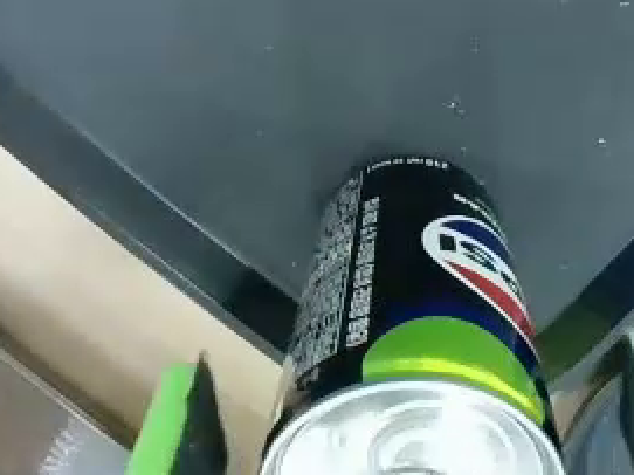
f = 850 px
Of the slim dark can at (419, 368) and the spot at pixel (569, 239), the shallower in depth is the slim dark can at (419, 368).
